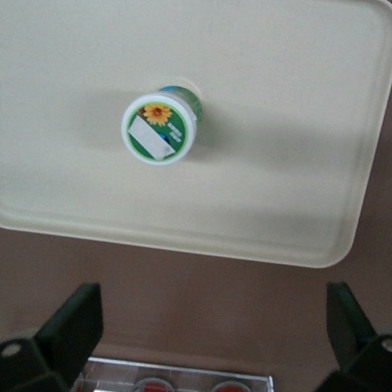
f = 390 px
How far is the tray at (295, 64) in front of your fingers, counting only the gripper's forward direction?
It's 8.4 in.
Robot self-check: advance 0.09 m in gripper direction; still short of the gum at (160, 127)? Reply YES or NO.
YES.
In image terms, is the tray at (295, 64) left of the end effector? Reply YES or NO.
NO.
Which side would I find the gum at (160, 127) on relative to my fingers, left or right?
Should be left.
